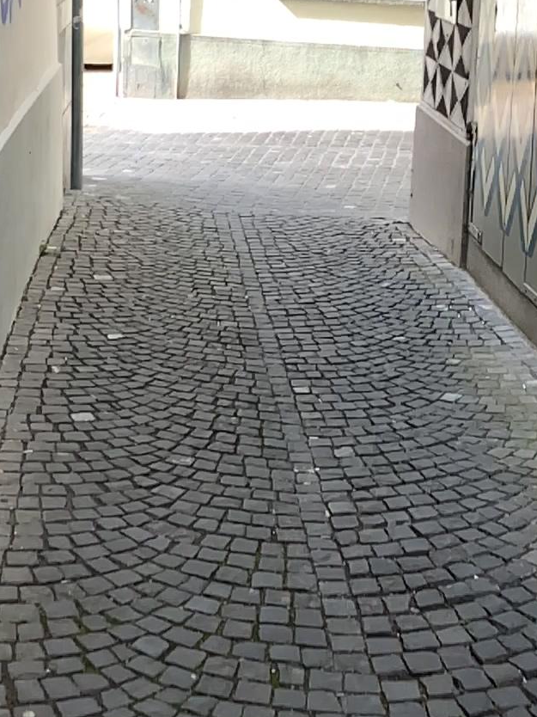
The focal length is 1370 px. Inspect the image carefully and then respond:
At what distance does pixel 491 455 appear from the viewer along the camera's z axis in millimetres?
4414

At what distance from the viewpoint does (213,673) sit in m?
3.10

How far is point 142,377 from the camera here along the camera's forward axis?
4.97 meters

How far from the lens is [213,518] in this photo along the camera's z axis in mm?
3879

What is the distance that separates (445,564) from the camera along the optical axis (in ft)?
12.0

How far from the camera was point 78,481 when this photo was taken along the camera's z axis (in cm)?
405
